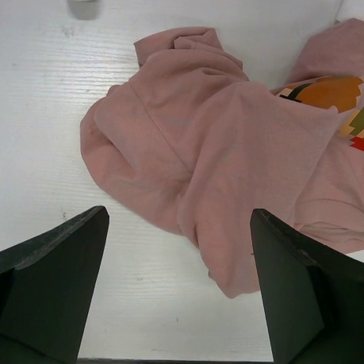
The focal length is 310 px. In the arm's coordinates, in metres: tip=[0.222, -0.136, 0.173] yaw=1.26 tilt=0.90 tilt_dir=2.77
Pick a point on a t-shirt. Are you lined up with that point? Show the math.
T-shirt: pixel (255, 142)
Spot straight below the gripper: (171, 200)
Error right in the picture ≈ 0.058 m
Error up in the picture ≈ 0.045 m
Picture right, in the arm's axes = (cos(yaw), sin(yaw)) = (cos(1.26), sin(1.26)) = (0.306, 0.952)
Picture up, in the arm's axes = (-sin(yaw), cos(yaw)) = (-0.952, 0.306)
Move = error right * picture right + error up * picture up = 0.058 * (0.306, 0.952) + 0.045 * (-0.952, 0.306) = (-0.025, 0.069) m
Target = tip + move = (0.222, -0.136) + (-0.025, 0.069) = (0.197, -0.067) m
Length of the move = sqrt((-0.025)^2 + 0.069^2) = 0.073 m
Lined up (within 0.02 m)? 0.073 >= 0.02, so no
